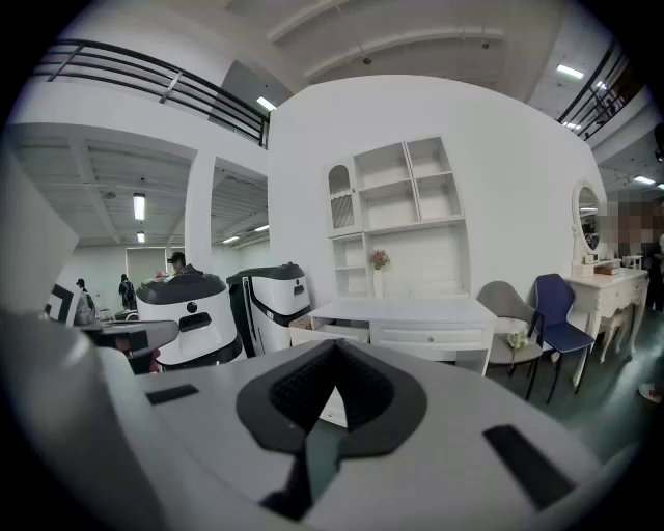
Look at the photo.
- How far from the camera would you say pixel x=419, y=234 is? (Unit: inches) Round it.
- Approx. 46 in
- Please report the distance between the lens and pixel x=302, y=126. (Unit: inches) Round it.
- Approx. 63 in
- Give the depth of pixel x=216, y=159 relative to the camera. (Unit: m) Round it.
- Approx. 1.32 m
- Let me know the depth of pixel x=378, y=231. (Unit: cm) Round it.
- Approx. 114 cm
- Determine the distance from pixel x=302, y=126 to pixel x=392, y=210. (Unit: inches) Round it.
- Approx. 64 in
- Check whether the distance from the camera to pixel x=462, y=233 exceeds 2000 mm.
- No
